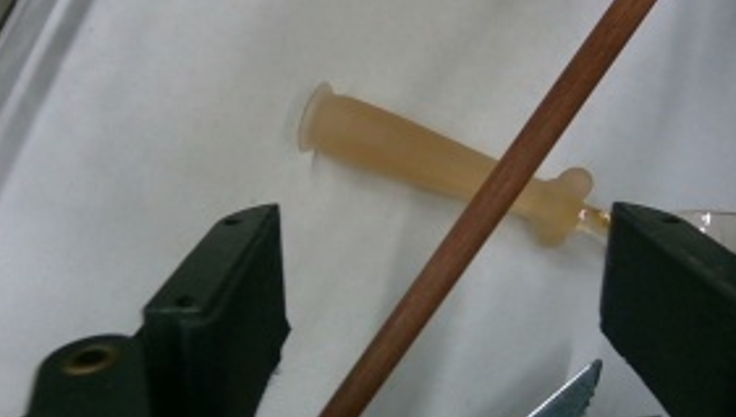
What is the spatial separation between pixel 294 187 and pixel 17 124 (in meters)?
0.091

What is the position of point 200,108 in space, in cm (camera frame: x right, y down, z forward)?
(-5.2, -3.1, 18.0)

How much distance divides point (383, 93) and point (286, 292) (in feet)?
0.220

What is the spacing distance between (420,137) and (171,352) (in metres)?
0.105

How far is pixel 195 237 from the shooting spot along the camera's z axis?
169mm

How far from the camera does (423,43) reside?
18.0cm

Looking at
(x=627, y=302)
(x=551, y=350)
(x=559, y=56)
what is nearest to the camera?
(x=627, y=302)

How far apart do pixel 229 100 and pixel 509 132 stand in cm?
8.7

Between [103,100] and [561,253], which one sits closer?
[561,253]

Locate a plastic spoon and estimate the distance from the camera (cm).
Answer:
(420,158), 15.8 cm

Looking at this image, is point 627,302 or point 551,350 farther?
point 551,350

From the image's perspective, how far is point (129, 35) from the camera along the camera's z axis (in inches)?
7.41

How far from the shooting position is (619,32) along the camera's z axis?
10.7 cm

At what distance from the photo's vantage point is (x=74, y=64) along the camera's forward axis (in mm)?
187

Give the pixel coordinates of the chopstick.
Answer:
(551, 124)

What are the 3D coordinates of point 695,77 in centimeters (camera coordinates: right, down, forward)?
(10.2, -4.1, 17.0)

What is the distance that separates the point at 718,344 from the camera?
0.070 metres

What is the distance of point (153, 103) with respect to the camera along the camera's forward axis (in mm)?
181

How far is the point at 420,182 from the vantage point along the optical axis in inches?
6.28
